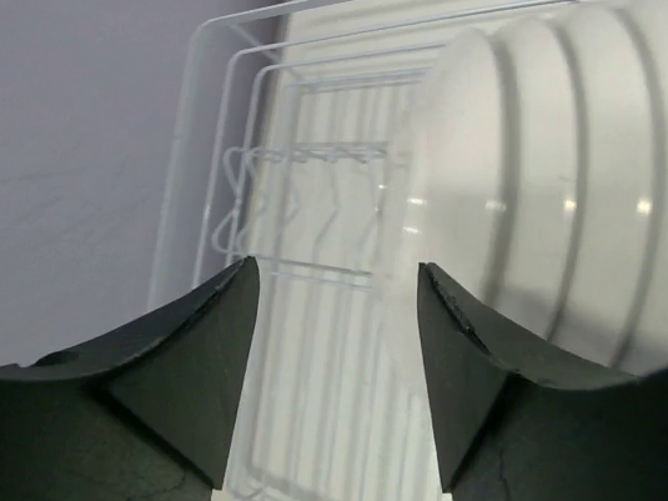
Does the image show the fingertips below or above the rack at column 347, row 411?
Above.

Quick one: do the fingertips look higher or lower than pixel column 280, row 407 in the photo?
Higher.

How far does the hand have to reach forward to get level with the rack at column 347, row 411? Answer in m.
Approx. 0.045 m.

